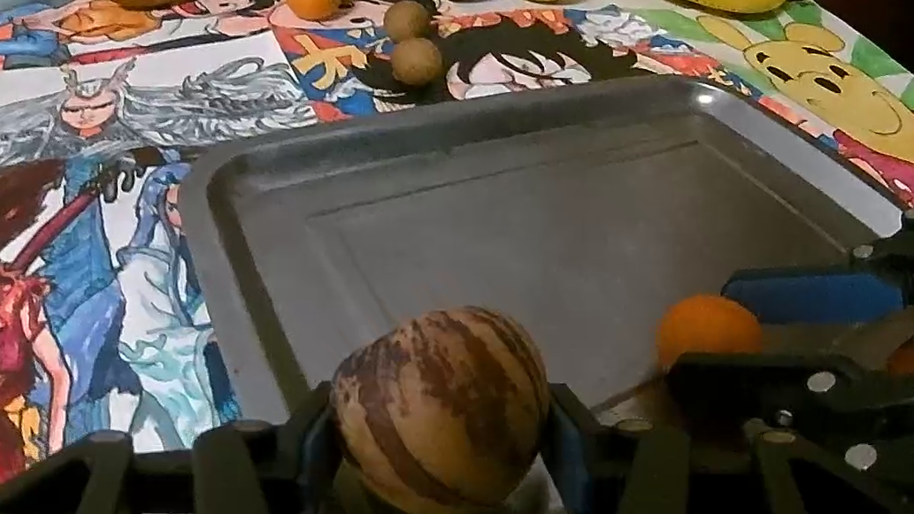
Input: Suppose a toss meant for the small orange near x=699, y=321 hit the striped round fruit near x=443, y=405 instead. Did it go wide to the right or left of the target, as seen by the camera?
Output: left
Input: Turn this picture upside down. Is the small orange near x=699, y=321 then on the right or left of the striped round fruit near x=443, y=405?
Output: left
Input: Considering only the small orange near x=699, y=321 and the striped round fruit near x=443, y=405, is the striped round fruit near x=443, y=405 in the background or the foreground?
Output: the foreground
Input: If the camera fired its flash, would the small orange near x=699, y=321 catch more of that light than the striped round fruit near x=443, y=405?
Output: no
